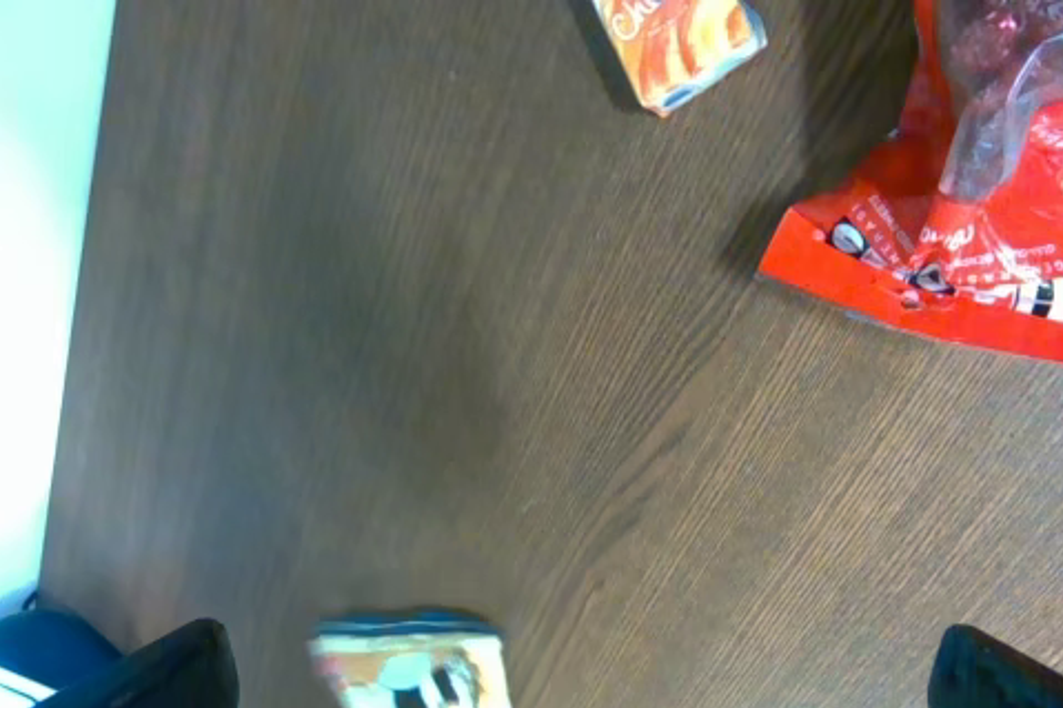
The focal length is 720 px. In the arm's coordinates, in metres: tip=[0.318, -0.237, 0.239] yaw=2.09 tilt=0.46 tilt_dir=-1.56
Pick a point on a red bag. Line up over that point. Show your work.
Red bag: at (937, 247)
Where the gripper would land: (804, 368)
Offset right in the picture ≈ 0.046 m
Offset up in the picture ≈ 0.053 m
Picture right, in the arm's axes = (cos(yaw), sin(yaw)) = (cos(2.09), sin(2.09)) = (-0.496, 0.868)
Picture up, in the arm's axes = (-sin(yaw), cos(yaw)) = (-0.868, -0.496)
Move = offset right × picture right + offset up × picture up = 0.046 × (-0.496, 0.868) + 0.053 × (-0.868, -0.496) = (-0.069, 0.014) m
Goal = tip + move = (0.318, -0.237) + (-0.069, 0.014) = (0.249, -0.223) m
Length of the move = √((-0.069)² + 0.014²) = 0.070 m
Lined up before moving (within 0.02 m)? 0.070 ≥ 0.02, so no
